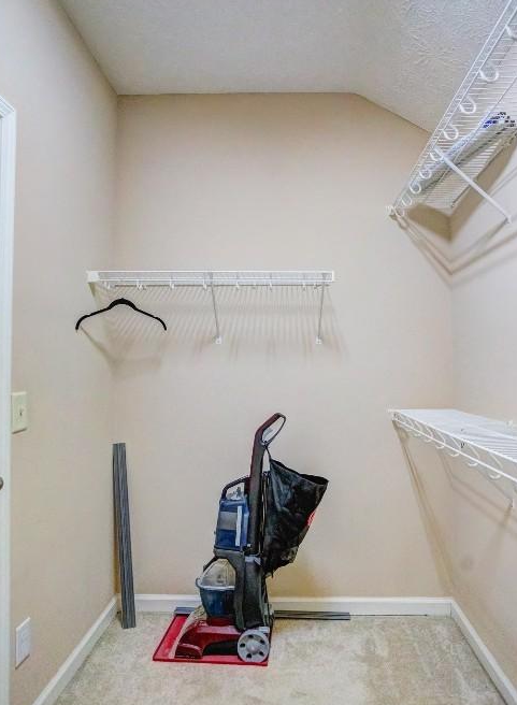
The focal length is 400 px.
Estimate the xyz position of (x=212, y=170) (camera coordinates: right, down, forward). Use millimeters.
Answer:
(-246, -966, 2124)

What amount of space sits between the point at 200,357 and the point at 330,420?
75 centimetres

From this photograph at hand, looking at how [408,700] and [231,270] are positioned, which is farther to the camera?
[231,270]

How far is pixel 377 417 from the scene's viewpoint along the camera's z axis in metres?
2.06

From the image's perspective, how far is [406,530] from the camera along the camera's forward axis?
2047 mm

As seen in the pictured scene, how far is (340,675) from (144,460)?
49.9 inches

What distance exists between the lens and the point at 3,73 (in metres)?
1.25

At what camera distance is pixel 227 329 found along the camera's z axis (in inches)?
82.0

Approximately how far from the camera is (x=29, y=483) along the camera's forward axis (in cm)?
137

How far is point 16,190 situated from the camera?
1.31 m

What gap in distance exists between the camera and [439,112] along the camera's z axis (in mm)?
1908

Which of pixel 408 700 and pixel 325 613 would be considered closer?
pixel 408 700

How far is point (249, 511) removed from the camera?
1704mm

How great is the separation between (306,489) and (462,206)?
5.07ft

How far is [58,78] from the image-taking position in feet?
5.14

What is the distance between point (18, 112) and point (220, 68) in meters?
1.05

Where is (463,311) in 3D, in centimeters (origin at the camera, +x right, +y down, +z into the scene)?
(100, -20, 195)

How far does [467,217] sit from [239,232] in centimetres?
112

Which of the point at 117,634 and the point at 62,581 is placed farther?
the point at 117,634

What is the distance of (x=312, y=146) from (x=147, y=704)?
8.43 ft

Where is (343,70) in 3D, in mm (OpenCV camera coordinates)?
(411, -1370, 1948)
